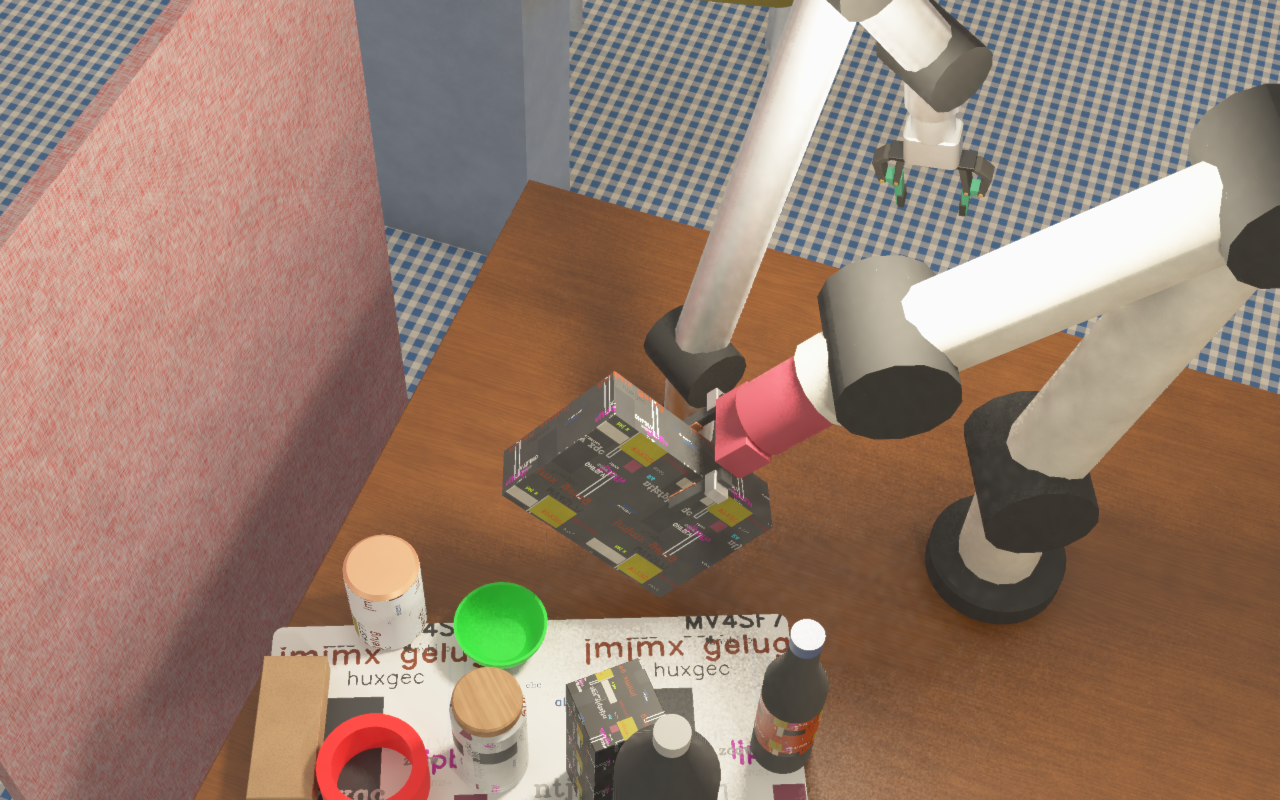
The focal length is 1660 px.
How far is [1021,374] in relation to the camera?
191.3 cm

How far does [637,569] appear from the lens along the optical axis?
1636 millimetres

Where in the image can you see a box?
(605,724)

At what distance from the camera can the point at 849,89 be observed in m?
3.122

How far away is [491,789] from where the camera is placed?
62.23 inches

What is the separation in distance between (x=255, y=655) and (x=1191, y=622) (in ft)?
4.039

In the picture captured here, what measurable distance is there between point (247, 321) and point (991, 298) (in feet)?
3.058

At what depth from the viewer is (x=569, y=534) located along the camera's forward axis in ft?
5.240

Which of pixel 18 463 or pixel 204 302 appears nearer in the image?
pixel 18 463

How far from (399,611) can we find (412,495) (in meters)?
0.199

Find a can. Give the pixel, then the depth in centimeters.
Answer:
(385, 591), 159.5 centimeters

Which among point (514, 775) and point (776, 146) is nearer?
point (776, 146)

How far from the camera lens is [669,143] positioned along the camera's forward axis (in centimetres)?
302.4

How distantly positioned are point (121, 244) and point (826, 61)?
2.271 ft

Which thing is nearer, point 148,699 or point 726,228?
point 726,228

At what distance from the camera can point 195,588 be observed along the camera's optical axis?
2006mm

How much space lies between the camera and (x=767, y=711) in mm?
1532

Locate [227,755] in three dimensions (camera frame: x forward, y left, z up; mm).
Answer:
(1610, 399, -344)

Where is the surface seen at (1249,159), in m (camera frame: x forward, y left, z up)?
(1.261, -0.462, 0.182)
